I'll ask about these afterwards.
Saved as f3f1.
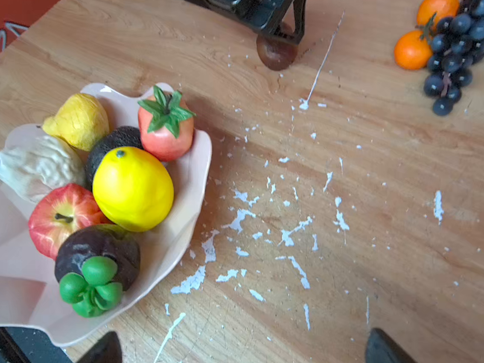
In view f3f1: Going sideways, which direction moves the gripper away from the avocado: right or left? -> right
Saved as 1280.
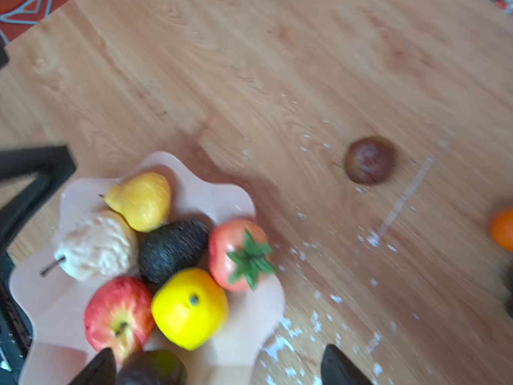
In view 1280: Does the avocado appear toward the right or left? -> left
